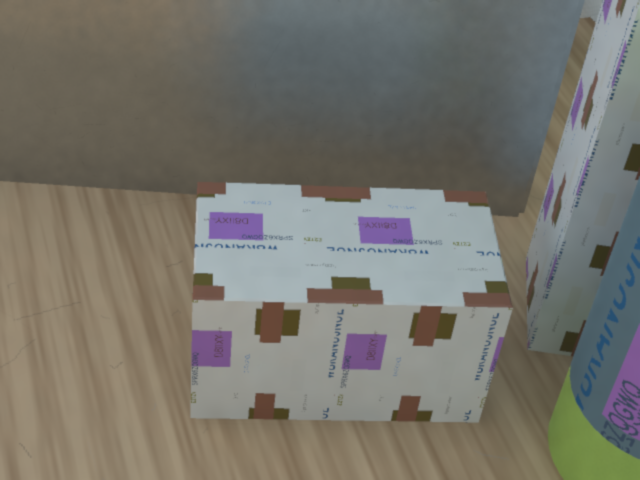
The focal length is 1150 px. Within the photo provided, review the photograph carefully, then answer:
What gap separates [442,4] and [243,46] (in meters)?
0.091

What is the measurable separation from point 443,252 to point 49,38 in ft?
0.673

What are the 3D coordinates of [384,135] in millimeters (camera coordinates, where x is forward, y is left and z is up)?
(556, -31, 51)

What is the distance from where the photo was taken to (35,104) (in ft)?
1.786

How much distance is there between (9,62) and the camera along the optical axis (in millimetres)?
528

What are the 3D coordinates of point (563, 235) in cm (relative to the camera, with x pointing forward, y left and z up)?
(47.9, -10.2, 0.2)

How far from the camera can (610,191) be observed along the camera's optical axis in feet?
1.499

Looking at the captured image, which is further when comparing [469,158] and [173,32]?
[469,158]

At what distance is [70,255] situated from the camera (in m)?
0.544

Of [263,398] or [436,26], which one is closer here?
[263,398]

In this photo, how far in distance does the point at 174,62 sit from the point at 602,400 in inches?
9.56

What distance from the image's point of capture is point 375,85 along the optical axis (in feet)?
1.757

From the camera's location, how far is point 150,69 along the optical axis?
20.87 inches

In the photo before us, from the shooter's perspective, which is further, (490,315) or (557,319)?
(557,319)

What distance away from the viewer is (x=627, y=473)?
0.445 meters

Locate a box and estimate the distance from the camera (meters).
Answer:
(344, 303), 0.436 meters

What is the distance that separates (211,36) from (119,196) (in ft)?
0.346

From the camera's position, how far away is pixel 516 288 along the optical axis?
55.5 cm
